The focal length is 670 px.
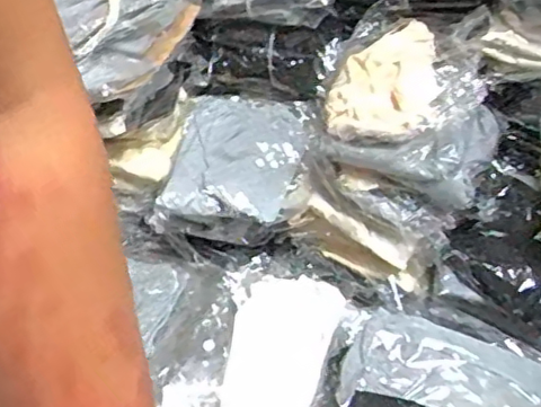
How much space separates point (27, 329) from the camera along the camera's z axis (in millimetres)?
262

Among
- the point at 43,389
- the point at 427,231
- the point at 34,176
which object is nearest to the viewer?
the point at 34,176

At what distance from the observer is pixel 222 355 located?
0.850 metres

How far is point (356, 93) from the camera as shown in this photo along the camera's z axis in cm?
84.2

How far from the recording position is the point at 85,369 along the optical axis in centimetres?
27.4

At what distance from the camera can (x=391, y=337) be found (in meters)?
0.785

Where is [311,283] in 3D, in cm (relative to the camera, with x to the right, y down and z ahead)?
(5.4, 10.4, 88.1)

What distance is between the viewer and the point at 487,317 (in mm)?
870

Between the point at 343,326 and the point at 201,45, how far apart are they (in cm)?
49.6

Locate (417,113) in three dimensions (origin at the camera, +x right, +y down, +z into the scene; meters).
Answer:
(0.177, -0.109, 0.800)

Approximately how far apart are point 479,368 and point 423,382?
2.67 inches

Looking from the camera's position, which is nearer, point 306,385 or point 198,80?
point 306,385

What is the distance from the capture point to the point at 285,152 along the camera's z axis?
0.920 metres

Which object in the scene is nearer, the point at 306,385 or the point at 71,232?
the point at 71,232

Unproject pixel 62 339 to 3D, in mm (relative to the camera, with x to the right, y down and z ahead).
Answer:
(-81, 53, 263)

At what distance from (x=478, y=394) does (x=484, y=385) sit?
0.48 inches

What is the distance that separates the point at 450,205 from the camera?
85.1cm

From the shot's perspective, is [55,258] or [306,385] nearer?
[55,258]

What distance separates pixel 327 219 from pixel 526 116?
1.125 ft

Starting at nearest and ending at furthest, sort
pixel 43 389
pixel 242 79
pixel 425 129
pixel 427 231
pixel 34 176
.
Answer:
1. pixel 34 176
2. pixel 43 389
3. pixel 425 129
4. pixel 427 231
5. pixel 242 79

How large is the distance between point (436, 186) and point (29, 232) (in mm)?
630

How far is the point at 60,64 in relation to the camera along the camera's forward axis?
24.4 centimetres

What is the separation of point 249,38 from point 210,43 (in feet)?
0.235
